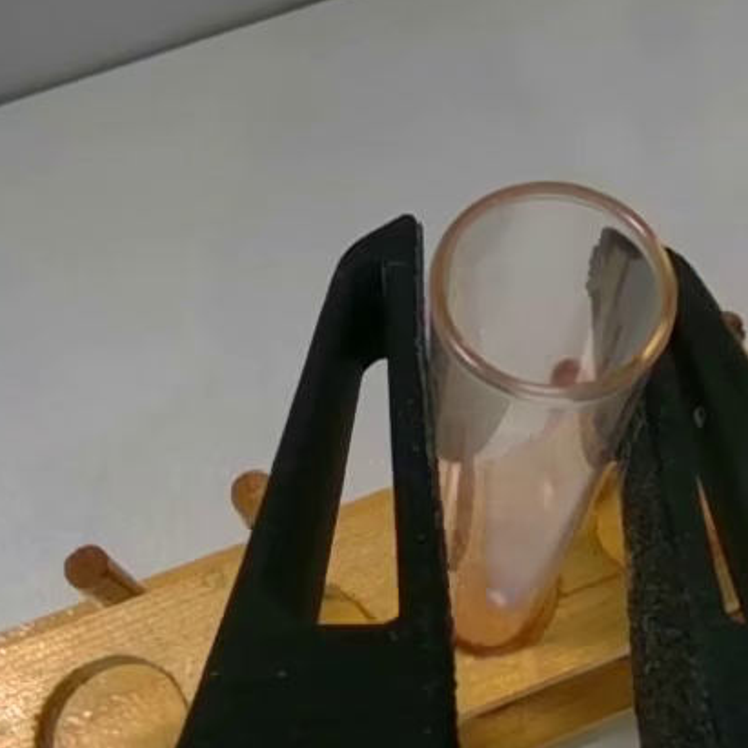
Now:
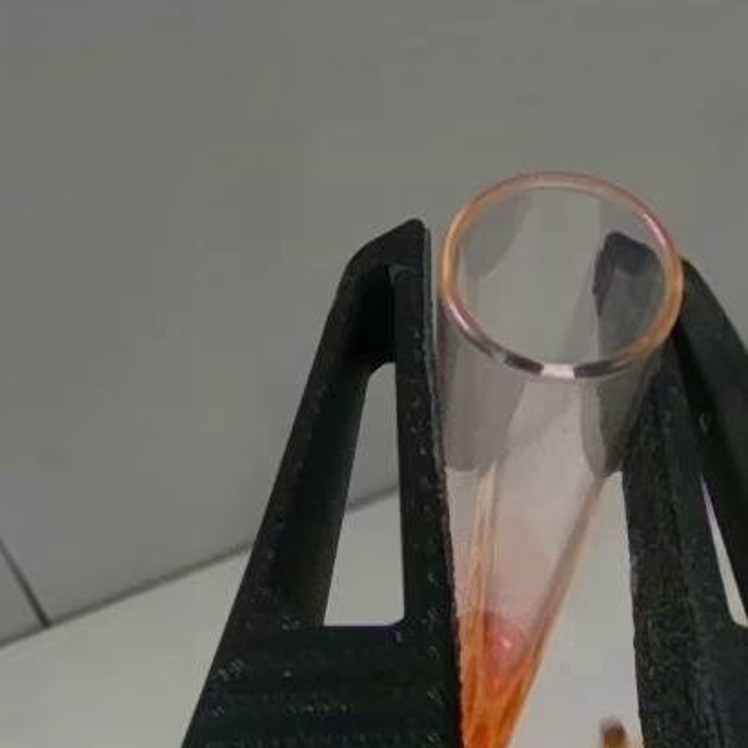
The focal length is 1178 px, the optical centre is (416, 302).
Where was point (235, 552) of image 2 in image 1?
[158, 53]
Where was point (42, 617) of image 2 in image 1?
out of view
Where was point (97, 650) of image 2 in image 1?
out of view
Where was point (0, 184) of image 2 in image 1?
out of view
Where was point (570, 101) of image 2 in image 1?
out of view
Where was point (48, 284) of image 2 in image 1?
out of view
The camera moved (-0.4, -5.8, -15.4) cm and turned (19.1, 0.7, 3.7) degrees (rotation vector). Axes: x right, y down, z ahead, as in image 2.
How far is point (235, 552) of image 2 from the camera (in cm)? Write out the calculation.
Match in image 1: (158, 53)
Lens distortion: small
With the camera's turn undone = (158, 53) rotated by (-19.1, -0.7, -3.7) degrees = (143, 467)
Parallax in x = 143 - 235 = -92 px
Pixels from centre = 143 - 416 = -273 px
Depth = (focal length × move right - pixels from centre × move ahead) / parallax = (1178 × (-0.4) - (-273) × (-15.4)) / (-92) = (-471.2 - 4204.2) / (-92) = -4675.4 / (-92) = 50.8 cm
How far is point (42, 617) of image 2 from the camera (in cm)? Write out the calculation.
Match in image 1: out of view, so can't triangulate
Depth ≈ 48.9 cm
